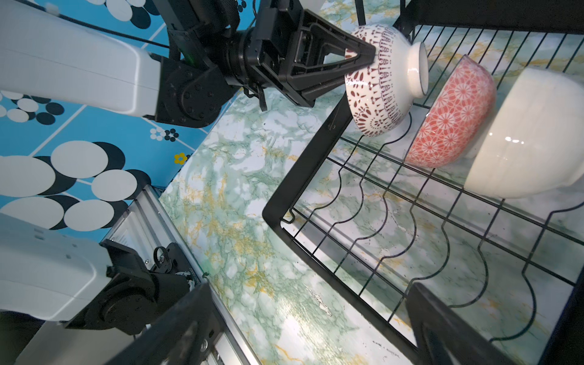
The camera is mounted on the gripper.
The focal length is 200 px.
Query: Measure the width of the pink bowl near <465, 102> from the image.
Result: Maybe 48 mm.
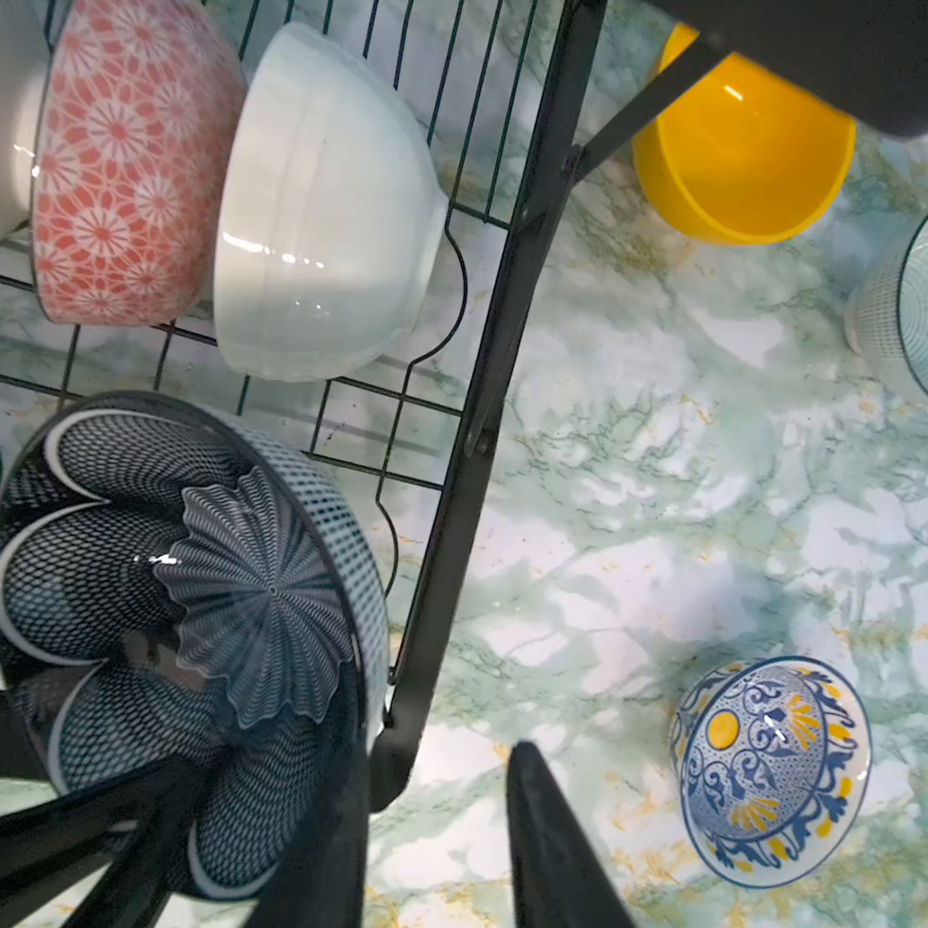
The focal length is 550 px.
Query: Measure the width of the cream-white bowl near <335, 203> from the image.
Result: Maybe 73 mm.
